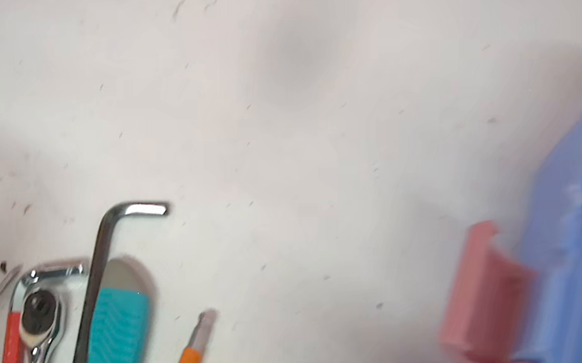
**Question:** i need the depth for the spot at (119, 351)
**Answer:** 20.9 cm

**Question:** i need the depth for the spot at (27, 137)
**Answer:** 30.3 cm

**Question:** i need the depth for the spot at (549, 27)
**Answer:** 34.5 cm

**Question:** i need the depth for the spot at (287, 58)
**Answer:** 33.8 cm

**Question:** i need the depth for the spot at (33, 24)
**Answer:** 36.9 cm

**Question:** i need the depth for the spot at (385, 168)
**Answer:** 28.9 cm

